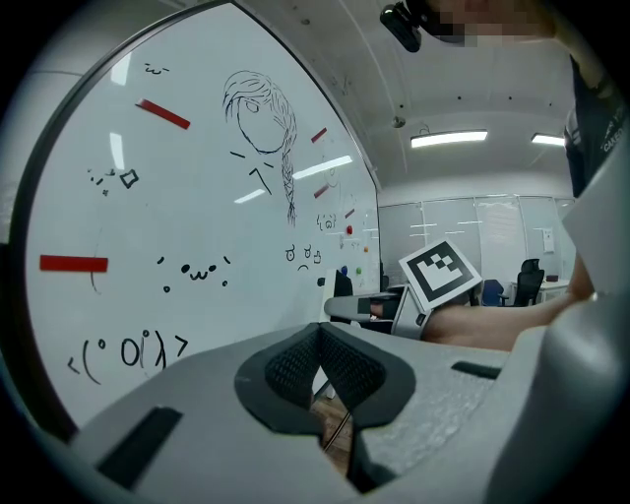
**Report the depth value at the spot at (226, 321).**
About 14.0 cm

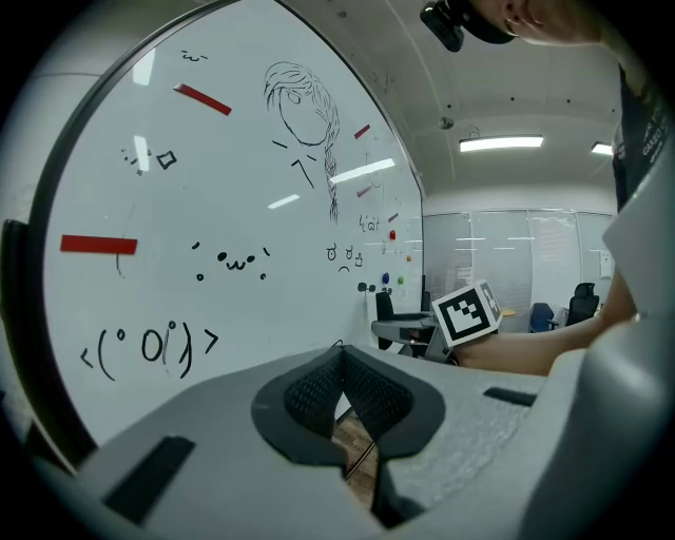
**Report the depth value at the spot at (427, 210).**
About 280.3 cm

